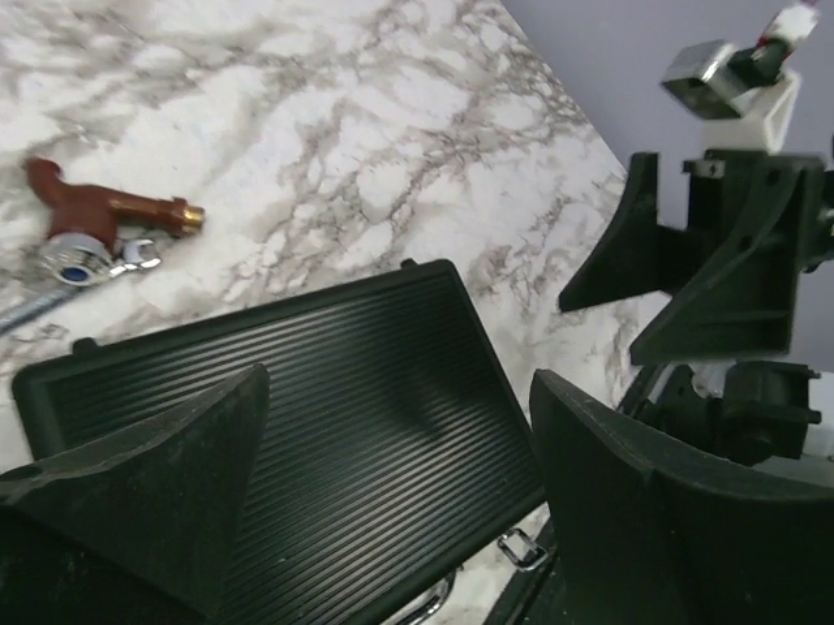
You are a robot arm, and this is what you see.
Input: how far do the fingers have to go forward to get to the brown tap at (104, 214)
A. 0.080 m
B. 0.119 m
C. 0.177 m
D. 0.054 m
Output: C
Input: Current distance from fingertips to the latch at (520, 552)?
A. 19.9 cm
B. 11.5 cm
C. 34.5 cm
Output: C
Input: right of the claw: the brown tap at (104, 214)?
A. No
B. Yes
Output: A
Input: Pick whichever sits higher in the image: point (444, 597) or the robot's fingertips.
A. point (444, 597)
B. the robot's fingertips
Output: B
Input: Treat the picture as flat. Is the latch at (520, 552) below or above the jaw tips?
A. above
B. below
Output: B
